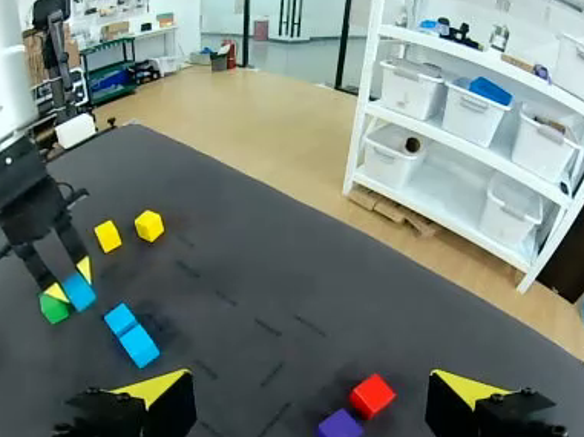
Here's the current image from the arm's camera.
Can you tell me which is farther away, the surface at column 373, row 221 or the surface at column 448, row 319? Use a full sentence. Between the surface at column 448, row 319 and the surface at column 373, row 221, the one that lies farther from the camera is the surface at column 373, row 221.
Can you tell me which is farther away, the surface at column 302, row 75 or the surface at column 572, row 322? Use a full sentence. Between the surface at column 572, row 322 and the surface at column 302, row 75, the one that lies farther from the camera is the surface at column 302, row 75.
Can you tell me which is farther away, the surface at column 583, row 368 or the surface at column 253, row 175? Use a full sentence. Between the surface at column 253, row 175 and the surface at column 583, row 368, the one that lies farther from the camera is the surface at column 253, row 175.
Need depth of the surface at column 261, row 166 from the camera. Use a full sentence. The range from the camera to the surface at column 261, row 166 is 1.98 m.
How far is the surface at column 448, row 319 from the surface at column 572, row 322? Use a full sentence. The vector from the surface at column 448, row 319 to the surface at column 572, row 322 has a length of 1.45 m.
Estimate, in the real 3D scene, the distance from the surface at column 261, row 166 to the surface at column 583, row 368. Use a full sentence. The surface at column 583, row 368 lies at a distance from the surface at column 261, row 166 of about 1.88 m.
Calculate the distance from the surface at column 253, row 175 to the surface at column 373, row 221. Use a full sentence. The direct distance between the surface at column 253, row 175 and the surface at column 373, row 221 works out to 0.75 m.
